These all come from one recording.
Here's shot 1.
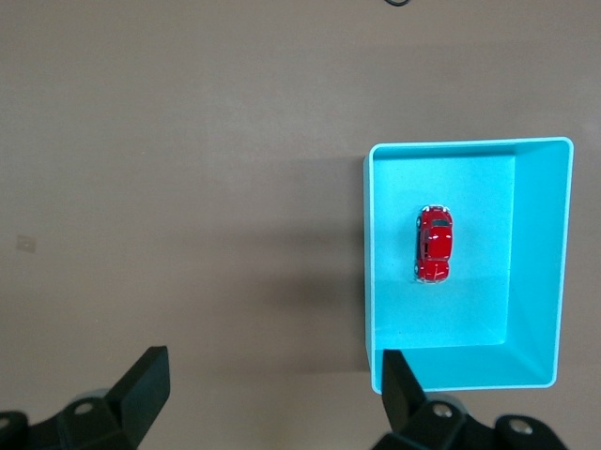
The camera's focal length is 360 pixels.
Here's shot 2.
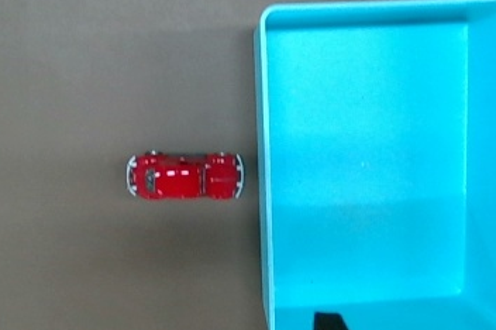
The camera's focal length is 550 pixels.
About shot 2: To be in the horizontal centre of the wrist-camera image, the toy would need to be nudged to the right.
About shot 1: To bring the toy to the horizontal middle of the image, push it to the left.
